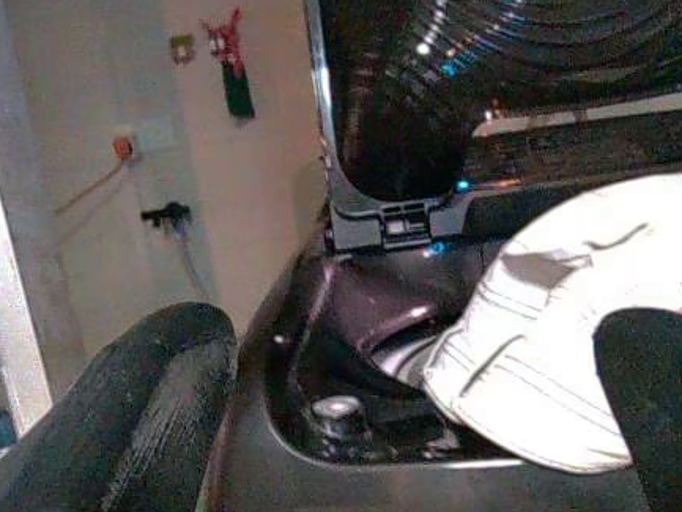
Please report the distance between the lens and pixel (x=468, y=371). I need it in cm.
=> 30.8
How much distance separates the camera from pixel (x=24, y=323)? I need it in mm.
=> 247
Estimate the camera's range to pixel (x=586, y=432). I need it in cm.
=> 25.4
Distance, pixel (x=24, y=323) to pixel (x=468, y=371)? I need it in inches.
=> 7.6
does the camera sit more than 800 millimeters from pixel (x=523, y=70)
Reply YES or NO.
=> NO
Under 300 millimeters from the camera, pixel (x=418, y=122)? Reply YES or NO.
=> NO
